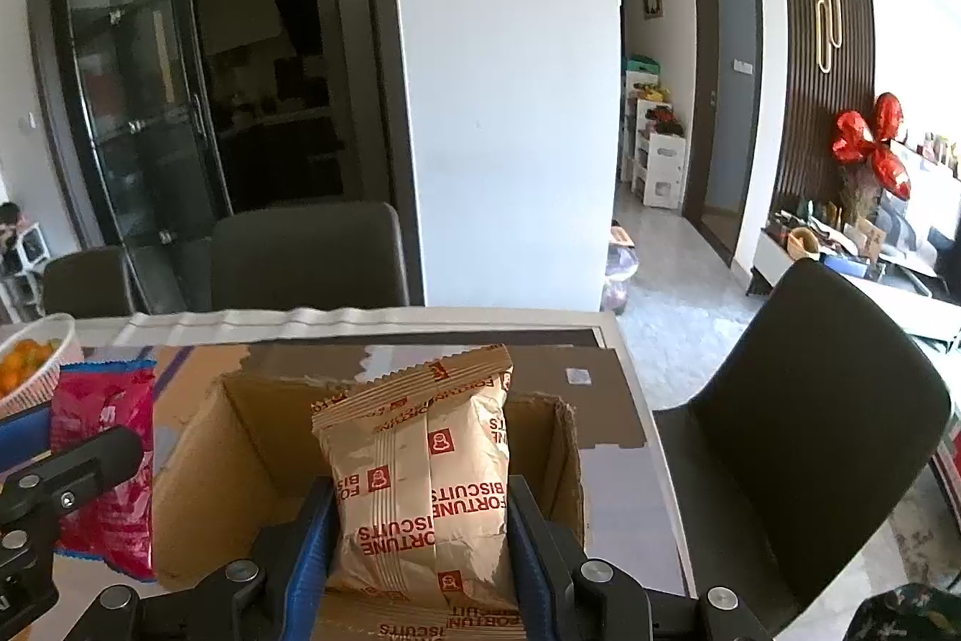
Width-wise, the tan bag near (413, 445) comes in at 0.041 meters.
The distance from the camera to the cardboard box near (245, 461) is 0.319 meters.
Relative to the camera, the tan bag near (413, 445) sits at a depth of 0.106 meters.
